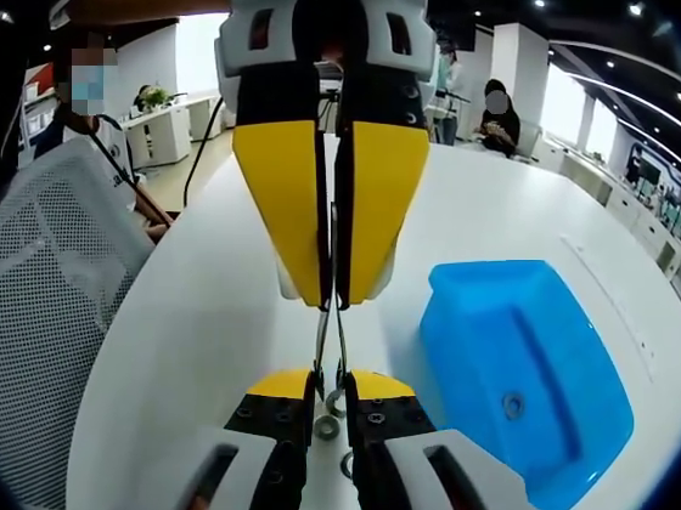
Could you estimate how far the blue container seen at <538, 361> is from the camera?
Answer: About 0.15 m.
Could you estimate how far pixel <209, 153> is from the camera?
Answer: About 2.83 m.
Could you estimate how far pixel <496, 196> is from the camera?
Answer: About 0.39 m.
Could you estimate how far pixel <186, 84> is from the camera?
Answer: About 3.14 m.
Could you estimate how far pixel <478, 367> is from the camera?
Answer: About 0.10 m.
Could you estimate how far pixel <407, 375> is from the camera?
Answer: About 0.15 m.
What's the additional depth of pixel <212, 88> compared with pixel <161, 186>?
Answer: About 1.22 m.
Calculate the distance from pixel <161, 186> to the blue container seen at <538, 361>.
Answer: About 2.88 m.
